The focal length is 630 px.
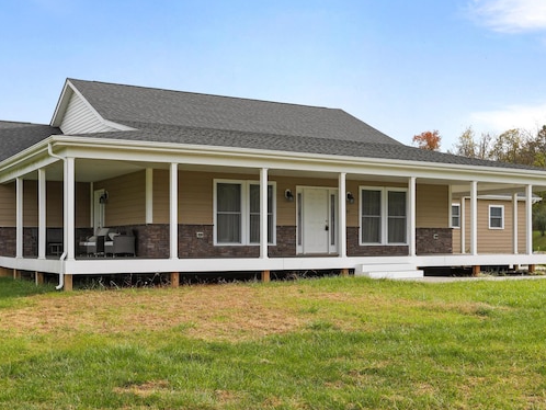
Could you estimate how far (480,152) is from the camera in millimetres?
54704

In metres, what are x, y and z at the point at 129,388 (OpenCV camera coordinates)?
(-1.27, 1.63, 5.54)

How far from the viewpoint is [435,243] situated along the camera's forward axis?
19600 millimetres

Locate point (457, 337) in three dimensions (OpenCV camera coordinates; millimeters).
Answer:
(2220, 1589, 7594)

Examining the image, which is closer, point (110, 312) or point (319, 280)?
point (110, 312)

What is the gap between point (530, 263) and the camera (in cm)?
1797

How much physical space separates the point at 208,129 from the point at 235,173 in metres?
1.72

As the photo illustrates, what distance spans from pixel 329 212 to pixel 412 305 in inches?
304

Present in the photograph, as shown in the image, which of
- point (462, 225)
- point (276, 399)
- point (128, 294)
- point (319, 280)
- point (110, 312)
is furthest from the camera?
point (462, 225)

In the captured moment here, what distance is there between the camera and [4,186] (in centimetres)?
1770

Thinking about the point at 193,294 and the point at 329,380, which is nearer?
the point at 329,380

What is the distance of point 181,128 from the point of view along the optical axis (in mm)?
16038

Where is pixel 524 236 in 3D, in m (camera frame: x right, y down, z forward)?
(10.68, 1.33, 26.96)

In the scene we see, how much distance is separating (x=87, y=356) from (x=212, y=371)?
1529 mm

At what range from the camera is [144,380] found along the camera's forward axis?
5.78 m

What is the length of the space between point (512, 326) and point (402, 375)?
3.06m

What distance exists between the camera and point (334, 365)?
6.31 m

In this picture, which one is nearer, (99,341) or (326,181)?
(99,341)

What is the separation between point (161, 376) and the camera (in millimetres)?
5936

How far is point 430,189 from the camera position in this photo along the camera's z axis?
64.1 feet

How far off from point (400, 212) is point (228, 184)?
5.77m

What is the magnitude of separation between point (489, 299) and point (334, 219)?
24.3ft

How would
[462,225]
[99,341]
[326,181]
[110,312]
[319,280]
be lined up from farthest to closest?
[462,225] > [326,181] > [319,280] > [110,312] > [99,341]
